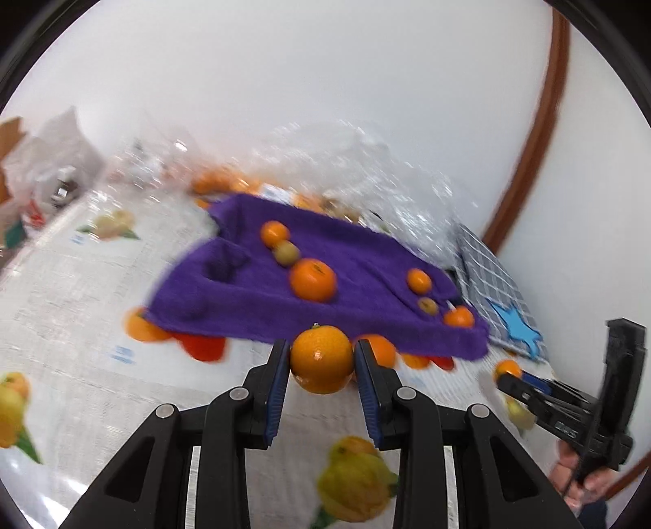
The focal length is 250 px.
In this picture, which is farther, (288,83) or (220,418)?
(288,83)

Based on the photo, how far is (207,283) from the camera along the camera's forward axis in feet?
0.534

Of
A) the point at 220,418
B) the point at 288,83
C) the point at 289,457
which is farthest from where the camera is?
the point at 288,83

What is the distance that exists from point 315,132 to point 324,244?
0.218 m

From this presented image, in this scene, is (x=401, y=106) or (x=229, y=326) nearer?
(x=229, y=326)

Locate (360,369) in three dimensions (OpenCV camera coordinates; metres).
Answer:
(0.016, 0.036, 0.097)

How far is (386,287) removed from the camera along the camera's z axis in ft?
1.061

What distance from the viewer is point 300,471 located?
0.115m

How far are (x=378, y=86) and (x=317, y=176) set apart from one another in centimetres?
24.9

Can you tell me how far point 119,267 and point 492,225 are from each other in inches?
34.10

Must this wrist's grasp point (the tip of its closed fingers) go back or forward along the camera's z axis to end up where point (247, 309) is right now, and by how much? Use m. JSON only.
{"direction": "forward", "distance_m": 0.044}

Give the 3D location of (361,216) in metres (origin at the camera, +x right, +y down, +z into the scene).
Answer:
(0.069, -0.114, 0.422)

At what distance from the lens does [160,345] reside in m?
0.143

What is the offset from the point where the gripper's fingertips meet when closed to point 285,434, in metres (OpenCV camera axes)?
(-0.022, 0.059, 0.003)

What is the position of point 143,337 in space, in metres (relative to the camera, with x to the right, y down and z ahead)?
(-0.125, 0.039, 0.140)

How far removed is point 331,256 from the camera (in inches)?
13.19

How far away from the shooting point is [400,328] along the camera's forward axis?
0.217 metres

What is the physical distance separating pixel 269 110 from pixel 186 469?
1.715ft

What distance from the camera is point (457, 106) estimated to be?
0.429 meters

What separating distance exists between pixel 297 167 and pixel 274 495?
1.502ft

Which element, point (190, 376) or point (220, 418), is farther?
point (190, 376)

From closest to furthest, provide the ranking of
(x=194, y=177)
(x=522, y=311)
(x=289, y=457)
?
1. (x=289, y=457)
2. (x=194, y=177)
3. (x=522, y=311)

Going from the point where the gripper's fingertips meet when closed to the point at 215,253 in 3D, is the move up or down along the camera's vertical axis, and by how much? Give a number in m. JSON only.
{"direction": "up", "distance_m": 0.059}

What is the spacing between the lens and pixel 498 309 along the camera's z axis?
1.275 feet

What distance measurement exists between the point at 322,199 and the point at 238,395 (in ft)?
1.331

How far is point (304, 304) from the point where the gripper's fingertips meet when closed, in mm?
59

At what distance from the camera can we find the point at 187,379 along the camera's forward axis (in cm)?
13.5
